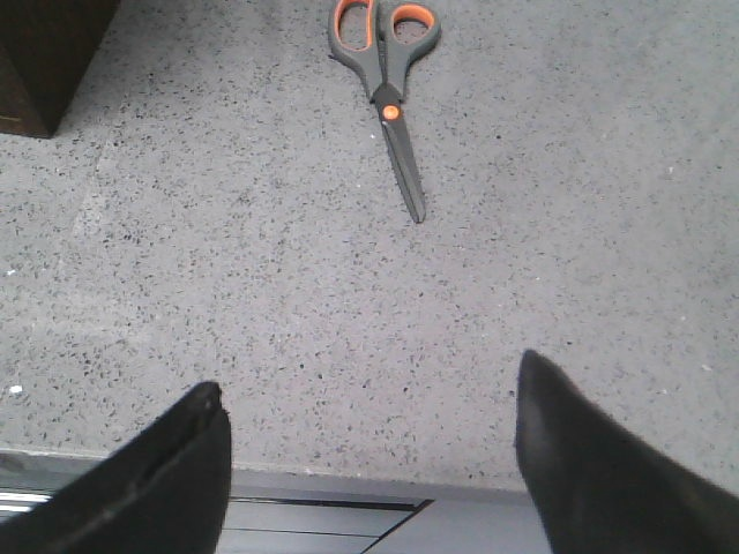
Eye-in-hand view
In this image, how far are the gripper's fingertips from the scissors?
30 cm
